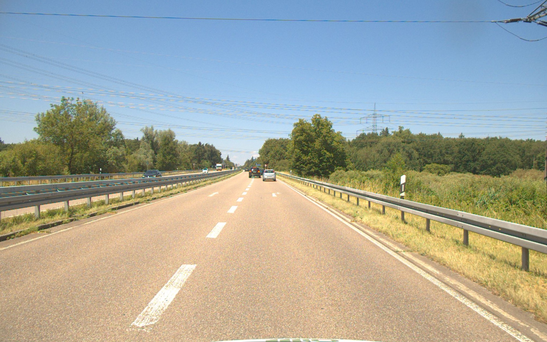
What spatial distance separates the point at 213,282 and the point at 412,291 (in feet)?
8.68

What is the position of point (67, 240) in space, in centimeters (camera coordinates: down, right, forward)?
(147, -453, 988)

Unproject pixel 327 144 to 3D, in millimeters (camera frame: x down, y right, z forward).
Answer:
(-3761, 8376, 77776)

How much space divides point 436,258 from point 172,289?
4529 mm

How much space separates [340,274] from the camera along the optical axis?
678cm

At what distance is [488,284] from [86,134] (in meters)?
72.1

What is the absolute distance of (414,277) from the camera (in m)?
6.65

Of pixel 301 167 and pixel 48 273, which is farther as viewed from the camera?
pixel 301 167

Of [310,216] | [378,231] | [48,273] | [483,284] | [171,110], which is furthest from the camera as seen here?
[171,110]

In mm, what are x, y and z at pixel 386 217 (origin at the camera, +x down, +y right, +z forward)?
(1373, 3180, 13515)

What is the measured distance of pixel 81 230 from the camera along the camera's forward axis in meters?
11.3

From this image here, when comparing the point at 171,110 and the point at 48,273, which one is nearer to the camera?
the point at 48,273

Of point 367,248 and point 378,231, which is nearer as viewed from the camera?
point 367,248

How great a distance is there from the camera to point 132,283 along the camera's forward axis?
6.20 metres

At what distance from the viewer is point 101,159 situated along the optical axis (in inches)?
3144

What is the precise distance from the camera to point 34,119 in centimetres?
7774

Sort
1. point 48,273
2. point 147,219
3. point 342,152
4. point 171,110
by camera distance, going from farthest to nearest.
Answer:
point 342,152
point 171,110
point 147,219
point 48,273

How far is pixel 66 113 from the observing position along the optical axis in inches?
2682

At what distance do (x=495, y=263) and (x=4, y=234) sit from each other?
9737mm

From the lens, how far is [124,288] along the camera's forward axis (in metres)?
5.91

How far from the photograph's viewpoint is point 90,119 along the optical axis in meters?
71.4

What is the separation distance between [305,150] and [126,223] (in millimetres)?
66616

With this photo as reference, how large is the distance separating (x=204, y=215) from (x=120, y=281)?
8871mm
